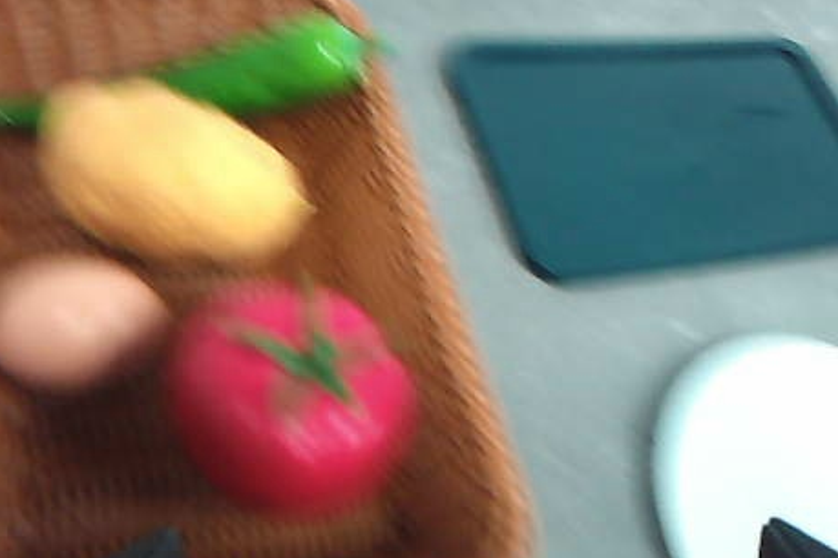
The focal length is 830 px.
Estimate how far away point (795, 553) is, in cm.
11.0
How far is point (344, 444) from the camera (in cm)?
27.1
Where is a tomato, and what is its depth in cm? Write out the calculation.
Location: (293, 394)
Edge pixels: (172, 396), (415, 396)
Size in the image = 415 - 172 = 243 px
Actual size ≈ 8.2 cm
Depth = focal length * actual size / size in the image = 830 * 8.2 / 243 = 28.0 cm
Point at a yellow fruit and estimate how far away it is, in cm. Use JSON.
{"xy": [170, 174], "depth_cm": 31.0}
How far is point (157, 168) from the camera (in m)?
0.309
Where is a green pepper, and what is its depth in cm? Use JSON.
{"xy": [251, 72], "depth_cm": 35.8}
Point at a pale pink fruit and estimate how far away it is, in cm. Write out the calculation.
Location: (64, 321)
Edge pixels: (39, 258), (102, 384)
Size in the image = sqrt((102 - 39)^2 + (384 - 258)^2) = 141 px
Actual size ≈ 5.0 cm
Depth = focal length * actual size / size in the image = 830 * 5.0 / 141 = 29.4 cm
